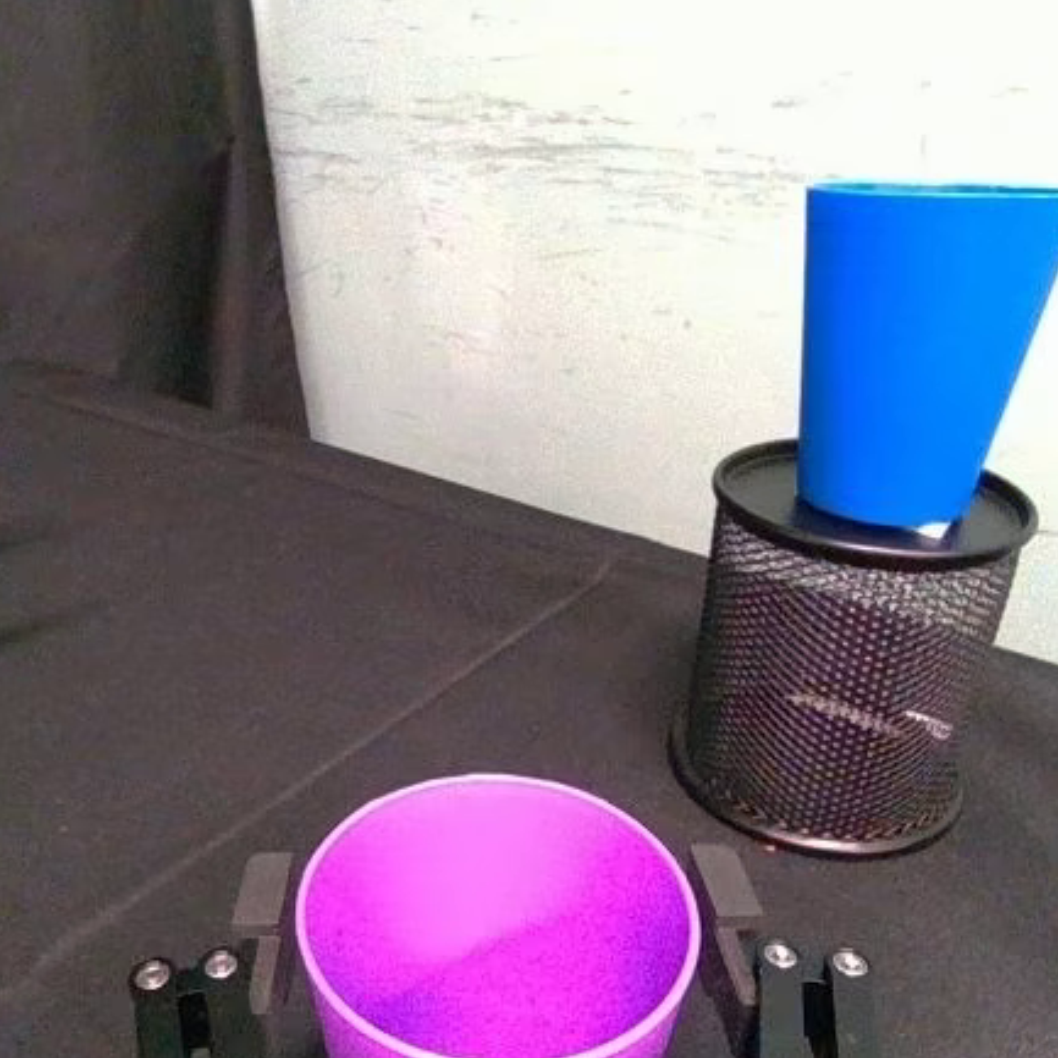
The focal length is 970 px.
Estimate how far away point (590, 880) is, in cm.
16.1
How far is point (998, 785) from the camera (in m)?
0.30
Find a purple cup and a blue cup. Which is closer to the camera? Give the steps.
Purple cup: at (502, 929), depth: about 17.0 cm
Blue cup: at (924, 277), depth: about 21.9 cm
Depths: 17.0 < 21.9
Closer: purple cup
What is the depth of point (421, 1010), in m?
0.17
